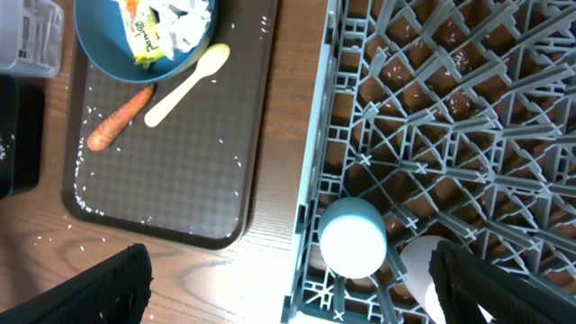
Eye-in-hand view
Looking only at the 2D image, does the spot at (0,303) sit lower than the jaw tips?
Yes.

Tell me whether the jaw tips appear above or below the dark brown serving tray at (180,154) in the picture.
In the picture, the jaw tips are below the dark brown serving tray at (180,154).

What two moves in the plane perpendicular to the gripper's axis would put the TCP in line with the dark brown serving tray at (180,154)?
The in-plane displacement from the gripper axis to the dark brown serving tray at (180,154) amounts to 152mm left and 94mm down.

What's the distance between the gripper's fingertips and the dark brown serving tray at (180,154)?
The fingertips are 359mm from the dark brown serving tray at (180,154).

